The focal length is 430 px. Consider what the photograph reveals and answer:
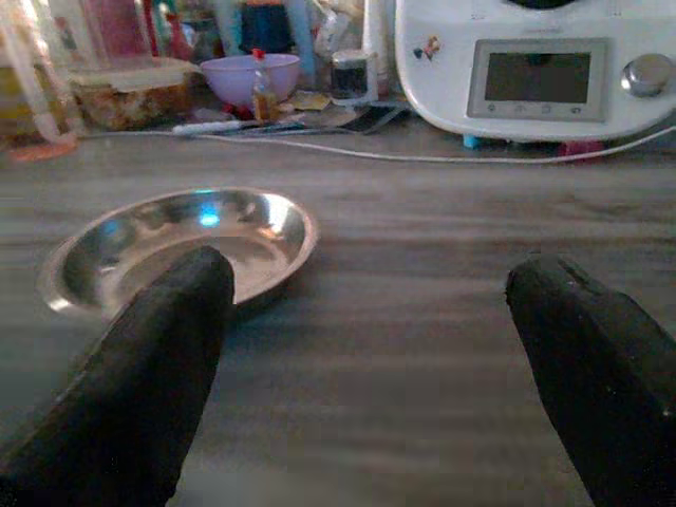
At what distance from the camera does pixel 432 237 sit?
0.920ft

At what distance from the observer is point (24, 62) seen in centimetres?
42.9

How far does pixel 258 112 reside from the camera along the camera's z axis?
0.523m

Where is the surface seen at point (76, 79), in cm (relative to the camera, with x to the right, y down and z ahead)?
(-29.5, -19.0, 48.4)

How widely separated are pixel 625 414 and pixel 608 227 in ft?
0.862

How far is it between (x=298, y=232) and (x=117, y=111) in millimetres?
392

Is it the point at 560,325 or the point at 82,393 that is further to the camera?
the point at 560,325

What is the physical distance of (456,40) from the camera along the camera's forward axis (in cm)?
42.1

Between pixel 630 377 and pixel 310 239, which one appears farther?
pixel 310 239

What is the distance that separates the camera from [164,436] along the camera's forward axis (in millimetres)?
68

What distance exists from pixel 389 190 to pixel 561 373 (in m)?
0.277

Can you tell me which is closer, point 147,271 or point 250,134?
point 147,271

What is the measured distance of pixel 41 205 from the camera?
13.67 inches

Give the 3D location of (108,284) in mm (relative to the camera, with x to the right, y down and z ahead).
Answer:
(-127, 20, 237)

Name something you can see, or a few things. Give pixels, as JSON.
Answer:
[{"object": "bowl", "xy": [179, 248]}]

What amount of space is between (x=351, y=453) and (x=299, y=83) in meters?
0.549

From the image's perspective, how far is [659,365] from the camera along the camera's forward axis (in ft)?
0.200

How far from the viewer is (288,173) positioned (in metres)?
0.387
